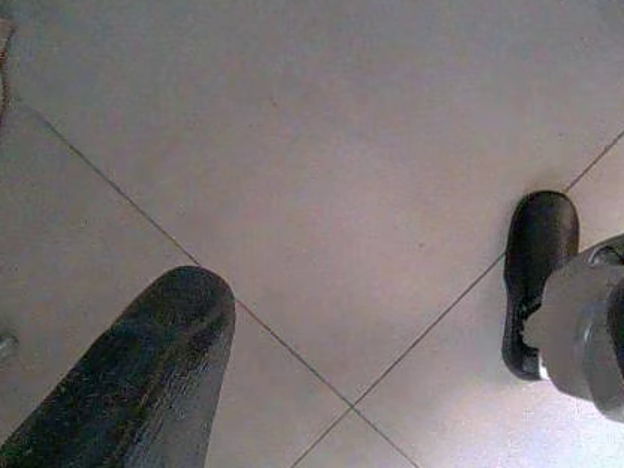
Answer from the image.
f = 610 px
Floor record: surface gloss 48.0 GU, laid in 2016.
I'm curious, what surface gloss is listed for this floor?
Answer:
The floor's surface gloss is listed as 48.0 GU.
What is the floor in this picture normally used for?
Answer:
It is normally used for walking and standing on.
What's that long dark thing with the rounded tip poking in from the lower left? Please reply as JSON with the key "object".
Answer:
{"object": "gripper finger"}
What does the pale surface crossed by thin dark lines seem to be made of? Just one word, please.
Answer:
Ceramic
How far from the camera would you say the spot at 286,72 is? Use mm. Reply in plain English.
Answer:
The photo places the spot at 286,72 at a depth of 636 millimetres.
